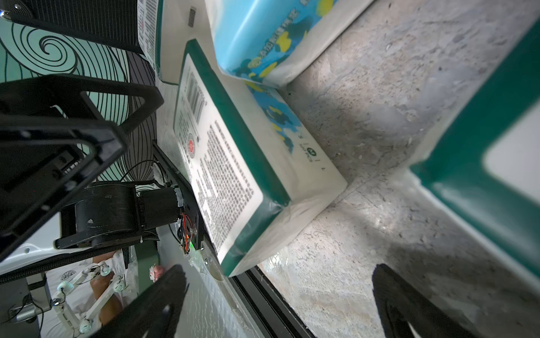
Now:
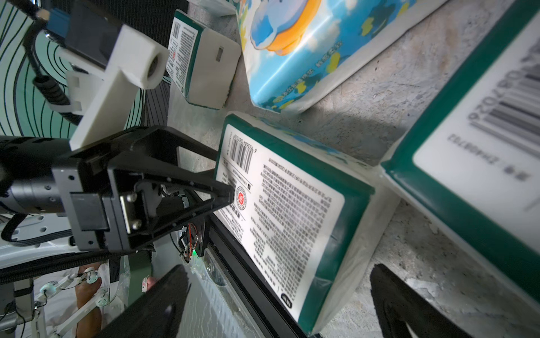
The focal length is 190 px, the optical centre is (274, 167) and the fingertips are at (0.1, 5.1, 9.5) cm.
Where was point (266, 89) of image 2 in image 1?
[236, 48]
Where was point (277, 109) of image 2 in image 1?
[256, 78]
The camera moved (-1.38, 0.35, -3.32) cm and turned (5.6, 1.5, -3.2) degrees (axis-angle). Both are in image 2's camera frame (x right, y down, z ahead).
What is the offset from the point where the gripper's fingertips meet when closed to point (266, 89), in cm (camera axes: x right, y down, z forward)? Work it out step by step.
In image 1: (236, 48)
Lens distortion: small
Corrected for the turn = (236, 48) rotated by (-5.6, -1.5, 3.2) degrees = (239, 70)
Disparity in x = 239 - 266 = -27 px
Pixels from centre = 239 - 274 = -35 px
Depth = (focal length * move right - pixels from centre * move ahead) / disparity = (190 * (-1.38) - (-35) * (-3.32)) / (-27) = (-262.2 - 116.2) / (-27) = -378.4 / (-27) = 14.0 cm
Right of the camera ≈ -0.6 cm
Down from the camera ≈ -5.4 cm
From the fingertips = (right, down, depth) - fingertips = (-0.6, -5.4, 14.0) - (0.1, 5.1, 9.5) = (-0.7, -10.5, 4.5) cm
If I closed now, would that point be between the fingertips? no
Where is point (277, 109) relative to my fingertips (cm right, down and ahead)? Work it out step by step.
In image 1: (256, 78)
Lens distortion: small
Corrected for the turn = (256, 78) rotated by (-5.6, -1.5, 3.2) degrees = (256, 99)
Disparity in x = 256 - 277 = -21 px
Pixels from centre = 256 - 274 = -18 px
Depth = (focal length * move right - pixels from centre * move ahead) / disparity = (190 * (-1.38) - (-18) * (-3.32)) / (-21) = (-262.2 - 59.76) / (-21) = -321.96 / (-21) = 15.3 cm
Right of the camera ≈ 0.2 cm
Down from the camera ≈ -4.3 cm
From the fingertips = (right, down, depth) - fingertips = (0.2, -4.3, 15.3) - (0.1, 5.1, 9.5) = (0.1, -9.4, 5.8) cm
If I closed now, would that point be between the fingertips? no
